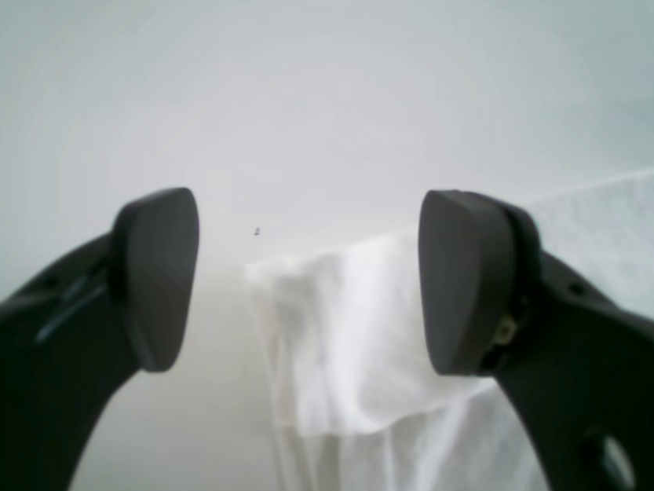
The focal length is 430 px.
pixel (543,342) distance from viewpoint = 7.6 cm.
pixel (104,134) → pixel (325,285) length = 12.8 cm.
camera-nearest of pixel (234,60) and pixel (157,340) = Pixel (157,340).
range to pixel (604,448) = 6.5 cm.
pixel (104,134) depth = 19.8 cm.
depth of pixel (624,131) = 16.7 cm.
depth reading for pixel (325,285) = 16.7 cm.
